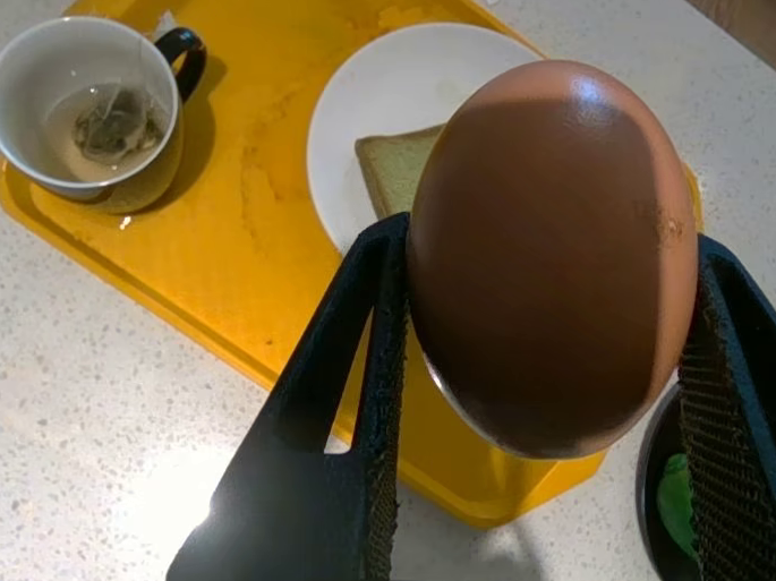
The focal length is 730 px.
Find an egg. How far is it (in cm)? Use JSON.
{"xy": [552, 220], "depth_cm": 9.1}
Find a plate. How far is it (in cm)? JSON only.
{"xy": [406, 80], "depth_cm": 49.0}
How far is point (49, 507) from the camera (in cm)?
41.3
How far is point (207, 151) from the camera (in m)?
0.464
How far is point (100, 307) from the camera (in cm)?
43.5
